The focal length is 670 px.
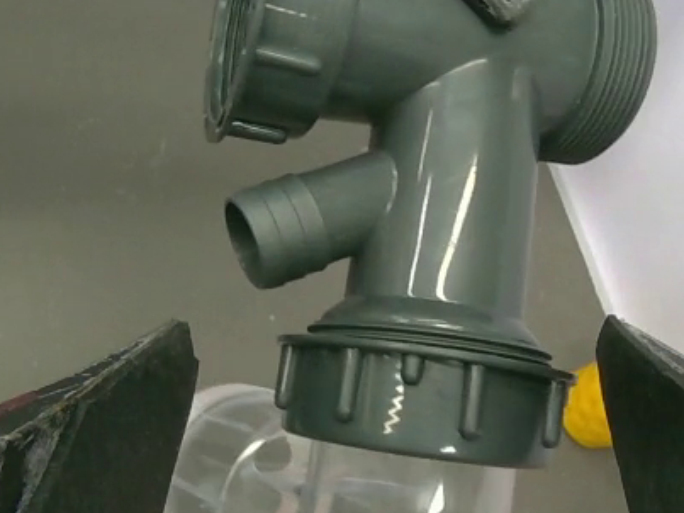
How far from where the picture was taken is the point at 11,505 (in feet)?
0.276

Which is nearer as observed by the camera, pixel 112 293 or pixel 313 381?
pixel 313 381

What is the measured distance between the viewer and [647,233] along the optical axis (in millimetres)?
756

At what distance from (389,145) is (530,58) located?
0.129 feet

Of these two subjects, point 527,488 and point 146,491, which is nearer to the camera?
point 146,491

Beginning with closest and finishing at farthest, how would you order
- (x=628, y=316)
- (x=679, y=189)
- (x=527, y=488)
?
(x=527, y=488) → (x=679, y=189) → (x=628, y=316)

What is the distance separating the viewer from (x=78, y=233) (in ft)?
1.841

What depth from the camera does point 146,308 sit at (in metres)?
0.559

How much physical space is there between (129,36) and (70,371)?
1.075 ft

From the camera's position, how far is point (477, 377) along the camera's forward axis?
0.424 ft

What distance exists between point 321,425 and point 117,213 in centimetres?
48.7

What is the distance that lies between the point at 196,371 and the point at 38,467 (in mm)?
65

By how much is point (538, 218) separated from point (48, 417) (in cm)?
76.4

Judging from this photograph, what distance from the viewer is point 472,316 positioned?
0.135 m

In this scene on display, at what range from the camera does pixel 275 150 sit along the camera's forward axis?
2.216 feet

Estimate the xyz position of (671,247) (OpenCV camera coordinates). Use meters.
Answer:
(0.380, -0.011, 0.730)

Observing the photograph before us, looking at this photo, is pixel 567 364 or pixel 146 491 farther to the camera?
pixel 567 364

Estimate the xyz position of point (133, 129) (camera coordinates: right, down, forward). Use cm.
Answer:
(-18.6, -11.4, 61.9)

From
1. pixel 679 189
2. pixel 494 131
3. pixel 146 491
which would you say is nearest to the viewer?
pixel 146 491

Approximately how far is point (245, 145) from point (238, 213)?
525mm

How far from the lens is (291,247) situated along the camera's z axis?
0.147 metres

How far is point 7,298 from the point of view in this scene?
520 millimetres

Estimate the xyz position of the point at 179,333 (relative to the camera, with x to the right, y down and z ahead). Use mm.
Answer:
(-33, 16, 143)
